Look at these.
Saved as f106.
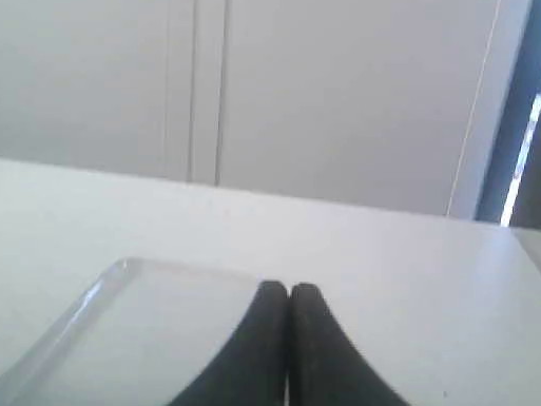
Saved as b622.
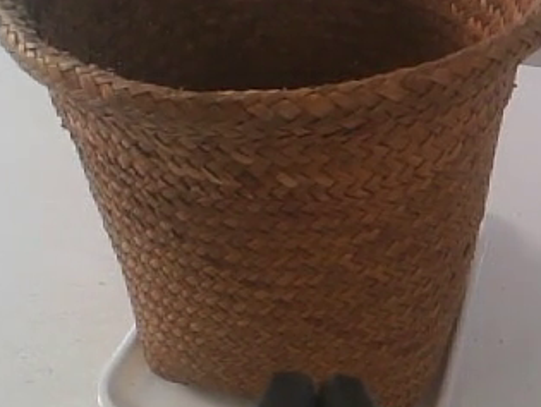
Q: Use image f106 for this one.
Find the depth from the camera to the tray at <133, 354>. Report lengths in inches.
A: Close to 16.5 in.
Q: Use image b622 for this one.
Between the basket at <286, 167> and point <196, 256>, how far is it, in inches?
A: About 3.1 in apart.
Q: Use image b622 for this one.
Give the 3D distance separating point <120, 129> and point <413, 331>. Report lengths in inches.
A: The distance is about 7.2 in.
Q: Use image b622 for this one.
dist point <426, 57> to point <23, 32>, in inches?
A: Estimated: 9.7 in.
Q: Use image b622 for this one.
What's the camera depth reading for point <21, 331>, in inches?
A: Point <21, 331> sits about 21.3 in away.
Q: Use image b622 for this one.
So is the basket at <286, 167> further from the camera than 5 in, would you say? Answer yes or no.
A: Yes.
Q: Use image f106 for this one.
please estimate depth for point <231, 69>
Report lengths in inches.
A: Around 35.0 in.
